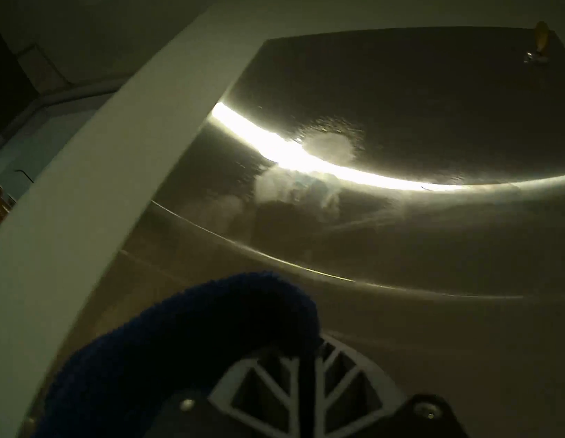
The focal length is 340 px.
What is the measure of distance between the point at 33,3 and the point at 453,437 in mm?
2255

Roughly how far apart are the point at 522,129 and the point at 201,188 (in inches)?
8.45

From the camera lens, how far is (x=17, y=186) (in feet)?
9.962

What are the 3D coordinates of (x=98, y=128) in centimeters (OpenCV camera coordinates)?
(-26.6, -13.2, 48.4)

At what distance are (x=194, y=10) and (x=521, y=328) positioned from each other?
1.641 meters

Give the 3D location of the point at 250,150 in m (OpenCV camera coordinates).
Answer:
(-0.023, -0.050, 0.248)

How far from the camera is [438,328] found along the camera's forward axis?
0.131 m

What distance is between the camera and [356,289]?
0.504 feet

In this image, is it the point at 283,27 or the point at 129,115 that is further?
the point at 283,27

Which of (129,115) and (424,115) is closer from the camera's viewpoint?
(424,115)

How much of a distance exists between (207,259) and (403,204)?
113mm

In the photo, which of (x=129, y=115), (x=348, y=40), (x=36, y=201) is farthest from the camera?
(x=129, y=115)

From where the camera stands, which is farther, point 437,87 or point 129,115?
point 129,115

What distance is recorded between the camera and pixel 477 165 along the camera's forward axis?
186 mm

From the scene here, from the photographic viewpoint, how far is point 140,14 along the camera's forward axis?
4.814ft

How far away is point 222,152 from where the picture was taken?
255 millimetres

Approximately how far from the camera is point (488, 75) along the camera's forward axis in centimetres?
24.3

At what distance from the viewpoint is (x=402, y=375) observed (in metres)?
0.123

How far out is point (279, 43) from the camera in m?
0.370

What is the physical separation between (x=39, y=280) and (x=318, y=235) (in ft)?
0.911

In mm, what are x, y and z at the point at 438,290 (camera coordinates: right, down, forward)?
(70, 31, 143)

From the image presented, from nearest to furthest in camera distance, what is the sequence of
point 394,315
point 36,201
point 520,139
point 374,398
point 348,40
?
point 374,398 → point 394,315 → point 520,139 → point 348,40 → point 36,201

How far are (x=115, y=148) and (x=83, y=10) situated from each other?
1.593m
